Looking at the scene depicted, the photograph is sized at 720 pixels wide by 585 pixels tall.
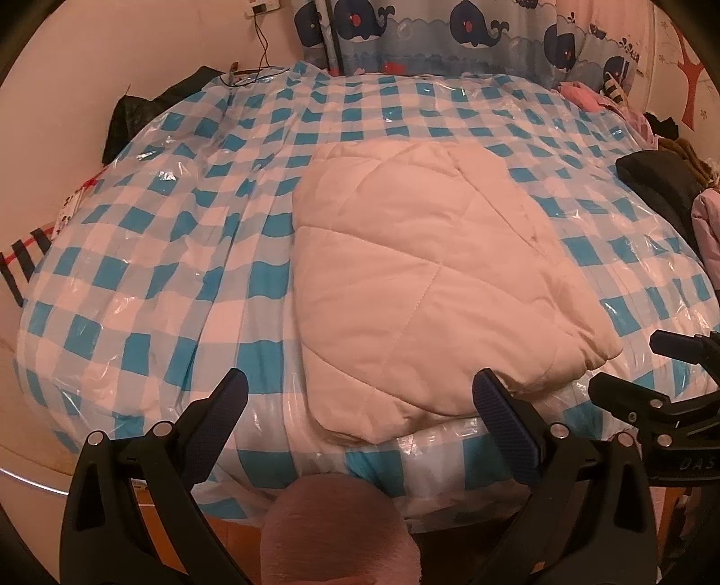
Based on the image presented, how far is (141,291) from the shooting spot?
0.302 m

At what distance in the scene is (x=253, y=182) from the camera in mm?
482

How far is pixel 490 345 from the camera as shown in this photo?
15.3 centimetres

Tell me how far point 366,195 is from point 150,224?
0.382 metres

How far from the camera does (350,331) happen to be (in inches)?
7.13

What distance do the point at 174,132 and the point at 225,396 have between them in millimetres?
691

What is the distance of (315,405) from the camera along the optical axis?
0.178m

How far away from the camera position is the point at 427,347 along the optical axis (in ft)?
0.524

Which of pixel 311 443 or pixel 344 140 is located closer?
pixel 311 443

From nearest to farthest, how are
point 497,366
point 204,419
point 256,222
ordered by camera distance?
point 204,419, point 497,366, point 256,222

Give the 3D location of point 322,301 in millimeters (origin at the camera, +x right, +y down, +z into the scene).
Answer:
(-26, 6, 201)

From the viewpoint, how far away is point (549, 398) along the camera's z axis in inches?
7.87

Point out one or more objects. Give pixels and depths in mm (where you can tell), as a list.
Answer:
- whale-print fabric [450,40]
- quilted jacket [423,279]: 180 mm
- checked plastic sheet [149,251]: 335 mm

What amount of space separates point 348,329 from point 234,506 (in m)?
0.222

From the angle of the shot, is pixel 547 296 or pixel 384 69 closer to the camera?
pixel 547 296

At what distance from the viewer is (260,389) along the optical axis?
247mm

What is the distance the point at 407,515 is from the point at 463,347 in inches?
7.64

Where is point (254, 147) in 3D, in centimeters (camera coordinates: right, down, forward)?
(-24.9, -35.1, 56.4)
